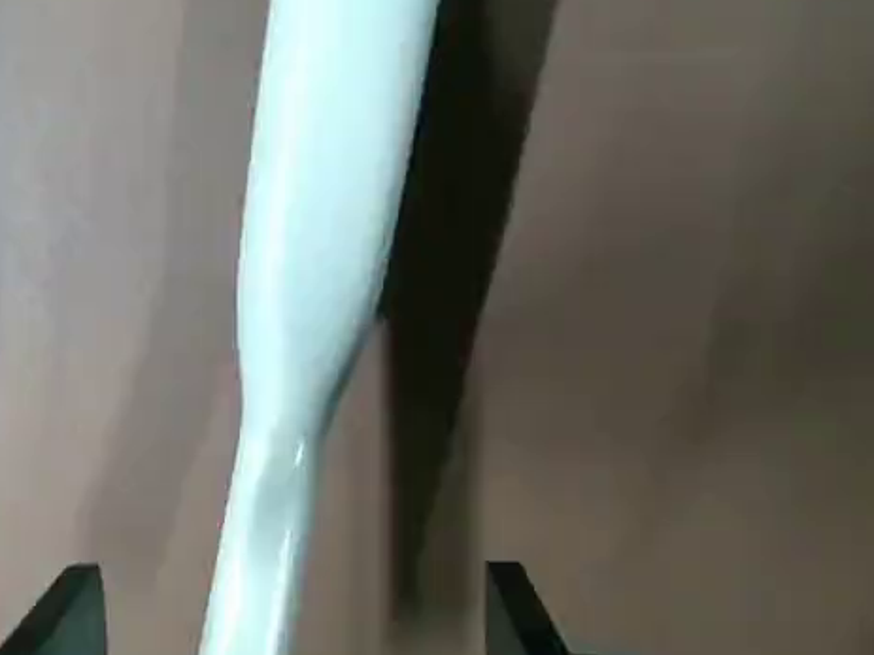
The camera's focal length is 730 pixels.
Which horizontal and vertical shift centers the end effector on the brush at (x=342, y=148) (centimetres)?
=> Right 0.9 cm; up 9.3 cm.
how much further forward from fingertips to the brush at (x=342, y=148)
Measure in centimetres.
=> 2.4 cm.
